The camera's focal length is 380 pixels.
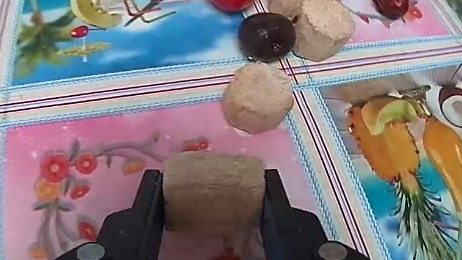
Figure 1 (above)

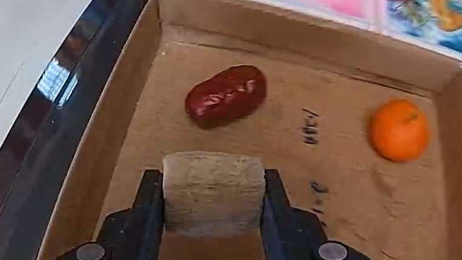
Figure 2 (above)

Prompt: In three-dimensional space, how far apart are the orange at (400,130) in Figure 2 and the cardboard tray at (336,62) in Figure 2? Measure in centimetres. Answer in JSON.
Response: {"value_cm": 6.2}

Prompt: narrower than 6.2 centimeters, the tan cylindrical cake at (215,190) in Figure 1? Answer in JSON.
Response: {"value": true}

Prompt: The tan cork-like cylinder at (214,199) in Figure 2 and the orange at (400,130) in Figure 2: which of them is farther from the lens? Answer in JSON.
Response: {"value": "orange"}

